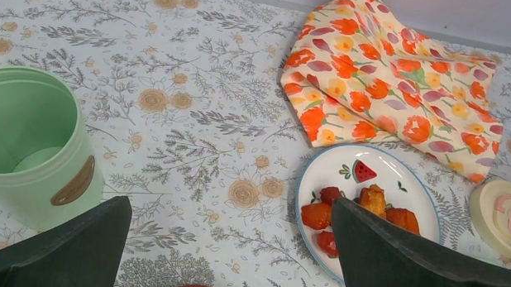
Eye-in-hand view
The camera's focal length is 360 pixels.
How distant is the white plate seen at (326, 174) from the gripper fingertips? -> I'd put it at 36.3 cm.
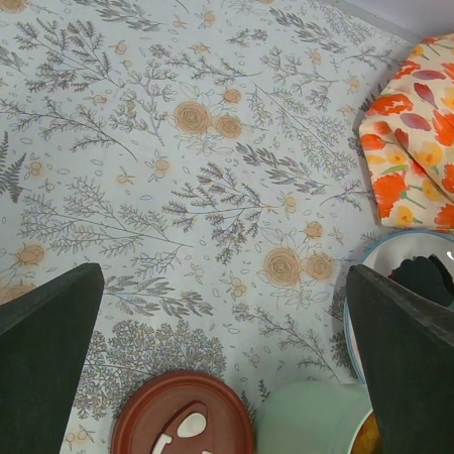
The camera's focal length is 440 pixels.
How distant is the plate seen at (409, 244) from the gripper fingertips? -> I'd put it at 37.6 cm.
